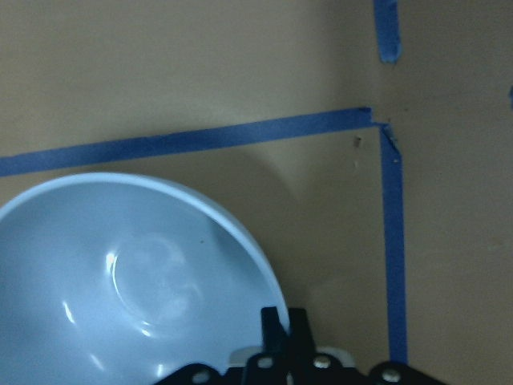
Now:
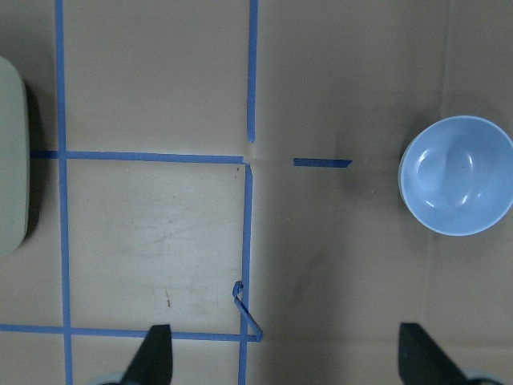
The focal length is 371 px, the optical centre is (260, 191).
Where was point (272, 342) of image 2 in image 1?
out of view
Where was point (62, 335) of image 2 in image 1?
out of view
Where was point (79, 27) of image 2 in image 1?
out of view
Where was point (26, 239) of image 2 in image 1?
out of view
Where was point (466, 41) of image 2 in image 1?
out of view
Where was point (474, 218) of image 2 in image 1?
out of view
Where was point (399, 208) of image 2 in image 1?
out of view
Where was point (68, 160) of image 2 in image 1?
out of view
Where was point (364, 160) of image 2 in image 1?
out of view
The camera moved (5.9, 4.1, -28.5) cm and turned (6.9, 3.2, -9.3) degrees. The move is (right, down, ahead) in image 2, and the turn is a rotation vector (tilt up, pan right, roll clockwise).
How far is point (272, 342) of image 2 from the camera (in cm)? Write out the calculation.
Same point in image 1: out of view, so can't triangulate
Depth by eye: about 49.8 cm
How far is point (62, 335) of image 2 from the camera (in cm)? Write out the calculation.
Same point in image 1: out of view, so can't triangulate
Depth by eye: about 50.1 cm
